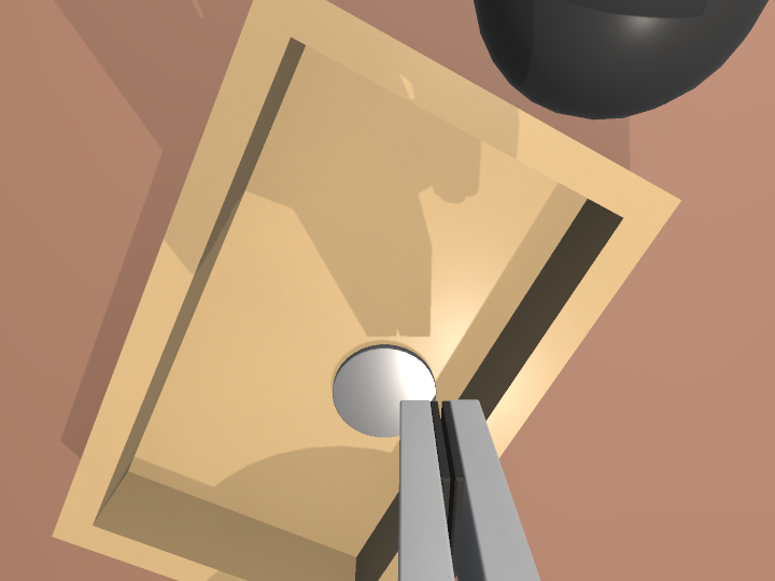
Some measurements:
If I wanted my jaws lined up with the tray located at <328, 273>, how far would I slide sideways?
1. left by 22mm
2. right by 22mm
1. left by 22mm
How far off is point <701, 235> from the fingertips in each gripper direction?
1. left by 61mm / up by 28mm / forward by 36mm
2. right by 61mm / up by 28mm / forward by 36mm
3. right by 61mm / down by 28mm / forward by 36mm
4. left by 61mm / down by 28mm / forward by 36mm
2. right by 61mm / up by 28mm / forward by 36mm
Relative to my fingertips, how far to the side is the coin? (Unit: mm)
left by 10mm
whats the distance gripper tips -> point <594, 554>
1. 181mm
2. 88mm
2. 88mm
tell me up or down in the wrist image to point at the tray
1. up
2. down
1. up
How far from the tips of my gripper is point <59, 112>?
1. 56mm
2. 100mm
3. 31mm
2. 100mm
